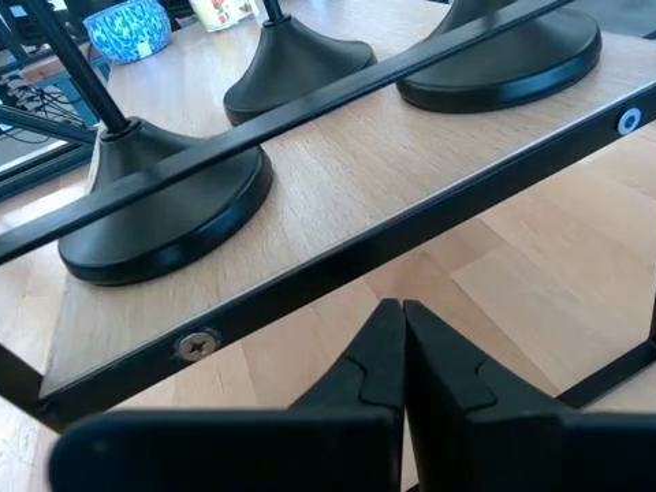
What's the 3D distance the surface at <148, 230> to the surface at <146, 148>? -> roughly 2.4 cm
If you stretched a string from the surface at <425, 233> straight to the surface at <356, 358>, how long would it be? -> roughly 4.7 cm
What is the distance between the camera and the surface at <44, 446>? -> roughly 29.3 cm
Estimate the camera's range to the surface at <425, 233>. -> roughly 10.9 cm
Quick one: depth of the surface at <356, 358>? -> roughly 7.3 cm
